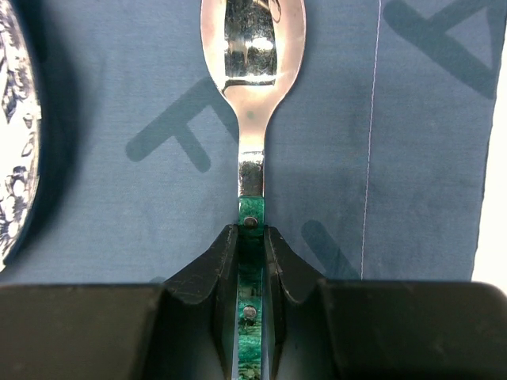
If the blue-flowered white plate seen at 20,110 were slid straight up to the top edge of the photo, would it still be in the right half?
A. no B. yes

A. no

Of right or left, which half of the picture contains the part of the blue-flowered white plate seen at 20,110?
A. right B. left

B. left

